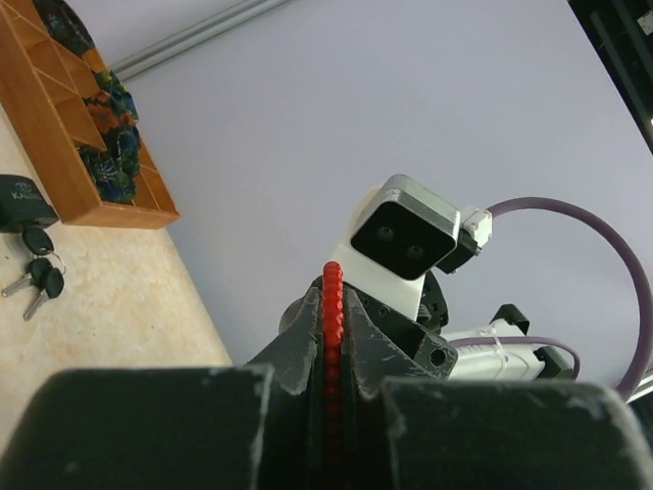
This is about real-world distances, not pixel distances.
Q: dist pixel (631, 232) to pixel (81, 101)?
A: 39.5 in.
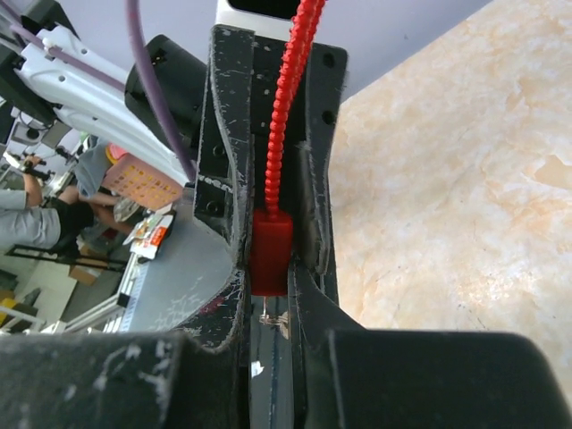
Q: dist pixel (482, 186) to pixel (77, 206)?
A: 124.0 in.
